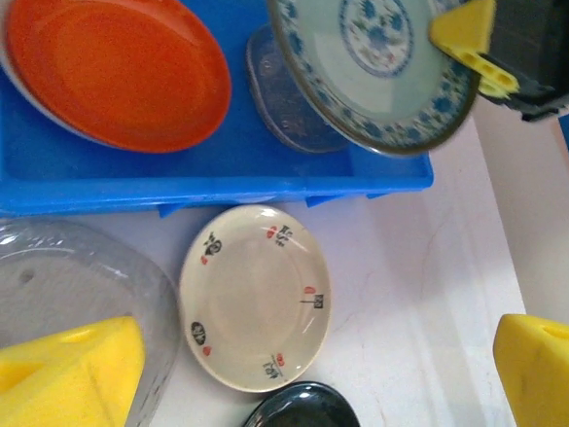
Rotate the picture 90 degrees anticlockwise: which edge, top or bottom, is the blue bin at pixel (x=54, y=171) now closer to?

bottom

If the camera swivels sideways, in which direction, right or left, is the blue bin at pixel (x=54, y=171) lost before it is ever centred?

right

